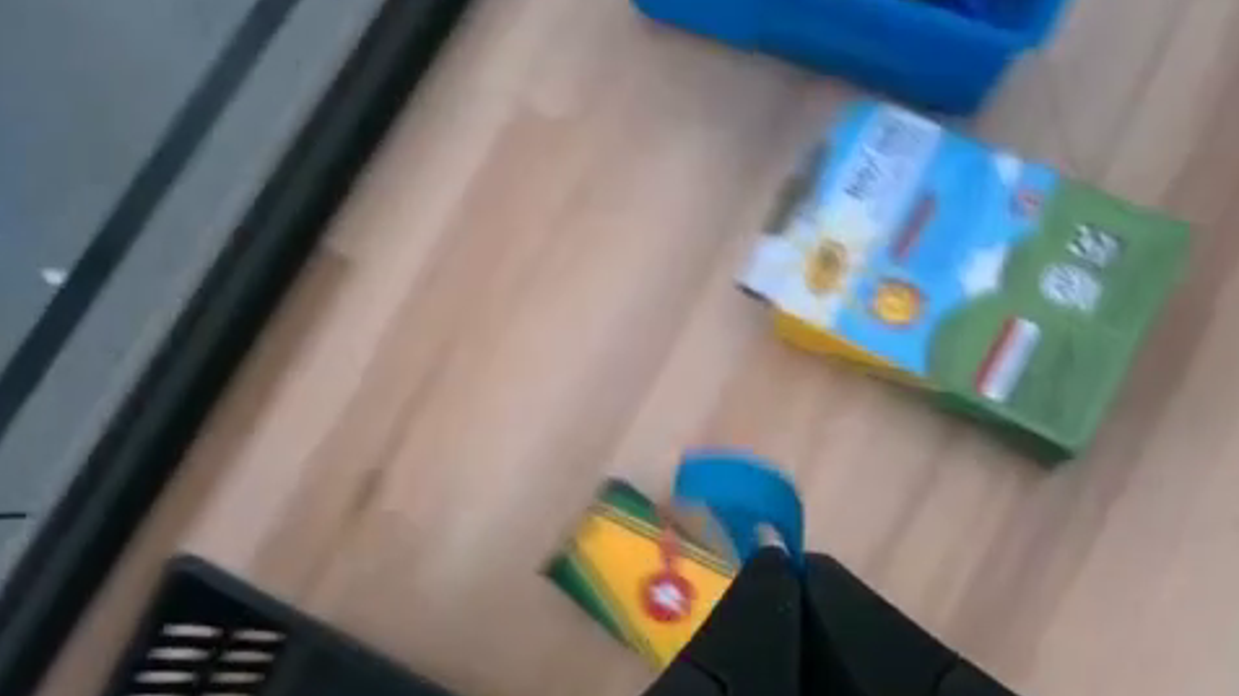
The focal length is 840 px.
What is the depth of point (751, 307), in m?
0.271
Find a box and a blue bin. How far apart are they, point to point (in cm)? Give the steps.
Box: at (957, 271), depth ≈ 23.6 cm
Blue bin: at (923, 53), depth ≈ 23.9 cm
Difference in the image plane ≈ 6.4 cm
Depth difference = 23.9 - 23.6 = 0.3 cm
Straight-line distance = √(difference in the image plane² + depth difference²) = √(6.4² + 0.3²) = 6.4 cm
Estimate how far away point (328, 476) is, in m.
0.280
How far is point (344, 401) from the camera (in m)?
0.284
